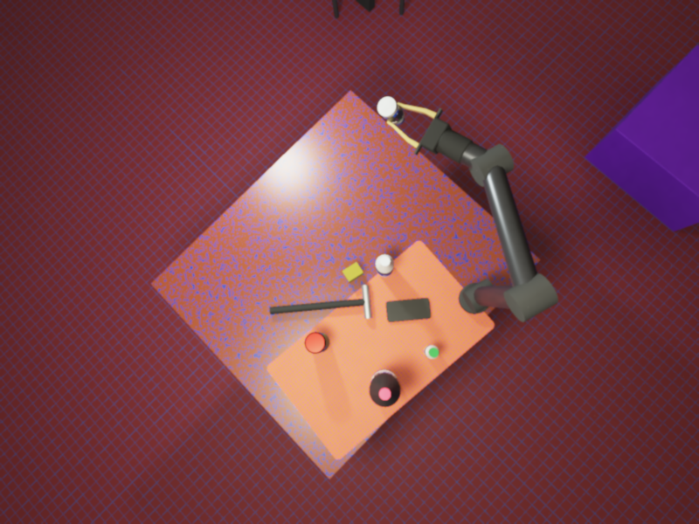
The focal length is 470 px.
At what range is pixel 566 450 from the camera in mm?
2315

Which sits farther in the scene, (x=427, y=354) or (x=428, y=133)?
(x=427, y=354)

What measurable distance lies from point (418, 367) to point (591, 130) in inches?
72.36

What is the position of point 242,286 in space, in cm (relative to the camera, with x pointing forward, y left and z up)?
(161.8, 36.8, -8.3)

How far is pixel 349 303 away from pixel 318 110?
5.008ft

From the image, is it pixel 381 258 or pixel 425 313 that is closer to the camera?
pixel 381 258

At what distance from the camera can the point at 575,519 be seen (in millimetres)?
2264

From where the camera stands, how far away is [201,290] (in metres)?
1.625

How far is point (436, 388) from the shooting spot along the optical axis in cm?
240.4

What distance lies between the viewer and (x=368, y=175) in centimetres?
165.0

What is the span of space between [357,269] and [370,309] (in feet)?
0.458

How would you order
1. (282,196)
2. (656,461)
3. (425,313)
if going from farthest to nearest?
1. (656,461)
2. (282,196)
3. (425,313)

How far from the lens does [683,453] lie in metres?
2.277

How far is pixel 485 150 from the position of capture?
1182 millimetres

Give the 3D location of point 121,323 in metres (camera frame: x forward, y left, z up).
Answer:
(2.572, 1.248, -0.336)

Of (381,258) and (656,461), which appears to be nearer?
(381,258)

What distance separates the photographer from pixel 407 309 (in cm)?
155.8

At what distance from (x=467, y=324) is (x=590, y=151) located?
1.544 metres

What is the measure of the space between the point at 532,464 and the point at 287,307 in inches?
62.11

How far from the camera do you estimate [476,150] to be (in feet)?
3.874

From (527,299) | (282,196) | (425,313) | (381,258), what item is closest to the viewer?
(527,299)

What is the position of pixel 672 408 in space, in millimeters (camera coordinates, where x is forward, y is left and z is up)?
(2313, -1586, -719)

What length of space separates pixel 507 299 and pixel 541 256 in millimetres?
1574
